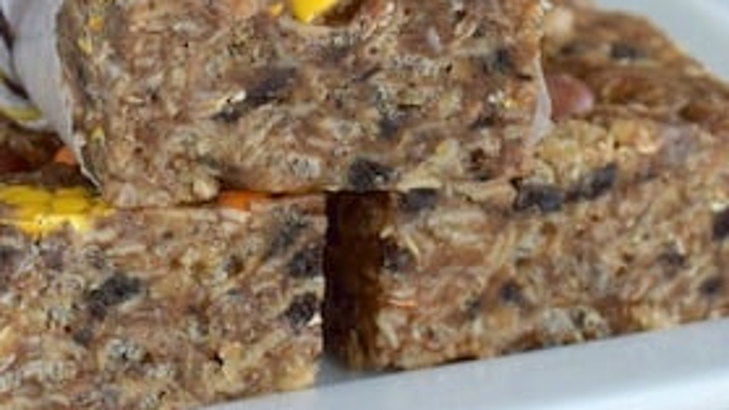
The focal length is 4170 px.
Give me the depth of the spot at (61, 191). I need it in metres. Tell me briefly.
Roughly 0.503 meters.
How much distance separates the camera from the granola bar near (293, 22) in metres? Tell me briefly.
About 0.498 meters.
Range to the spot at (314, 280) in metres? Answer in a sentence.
I'd say 0.505 meters.
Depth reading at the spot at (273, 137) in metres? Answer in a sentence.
It's about 0.501 meters away.
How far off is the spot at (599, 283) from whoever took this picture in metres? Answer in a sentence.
Its depth is about 0.515 meters.
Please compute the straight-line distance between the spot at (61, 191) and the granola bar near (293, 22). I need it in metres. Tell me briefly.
0.035 meters or so.
